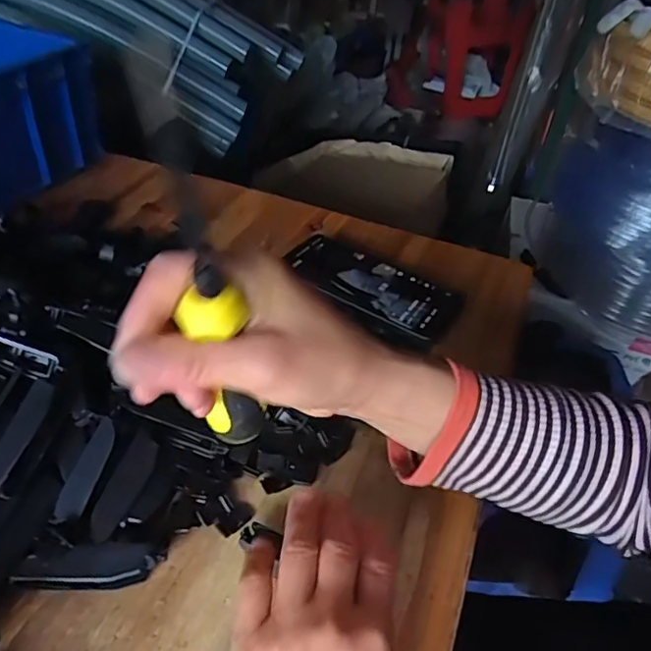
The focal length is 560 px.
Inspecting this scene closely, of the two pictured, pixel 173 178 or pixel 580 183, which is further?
pixel 580 183

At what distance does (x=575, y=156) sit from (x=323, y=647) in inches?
37.68

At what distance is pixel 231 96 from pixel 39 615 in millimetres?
777

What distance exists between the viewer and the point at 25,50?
0.682 meters

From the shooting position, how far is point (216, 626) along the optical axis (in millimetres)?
292

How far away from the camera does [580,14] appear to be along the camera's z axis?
3.326ft

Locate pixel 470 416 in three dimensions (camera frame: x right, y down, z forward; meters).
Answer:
(0.074, 0.047, 0.279)

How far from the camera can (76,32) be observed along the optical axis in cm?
84.1

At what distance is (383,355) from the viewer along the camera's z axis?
0.840ft

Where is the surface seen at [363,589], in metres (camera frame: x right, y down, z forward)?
(0.017, 0.119, 0.245)

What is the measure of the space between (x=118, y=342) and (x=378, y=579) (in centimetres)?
15.4

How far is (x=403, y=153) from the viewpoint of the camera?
1271 mm

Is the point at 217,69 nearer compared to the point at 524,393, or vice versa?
the point at 524,393

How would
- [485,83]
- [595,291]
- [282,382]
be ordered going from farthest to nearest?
[485,83]
[595,291]
[282,382]

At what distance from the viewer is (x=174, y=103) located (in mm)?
887

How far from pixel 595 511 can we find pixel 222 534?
0.218 m

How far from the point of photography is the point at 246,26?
926 millimetres

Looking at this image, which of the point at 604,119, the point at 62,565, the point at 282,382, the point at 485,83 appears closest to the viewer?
the point at 282,382

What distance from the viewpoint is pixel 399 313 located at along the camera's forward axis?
0.478 metres

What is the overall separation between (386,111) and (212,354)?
2.099 meters

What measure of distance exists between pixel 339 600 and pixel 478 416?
11.1 cm

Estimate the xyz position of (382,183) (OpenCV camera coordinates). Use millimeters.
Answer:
(115, -282, 1117)

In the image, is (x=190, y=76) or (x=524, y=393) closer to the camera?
(x=524, y=393)
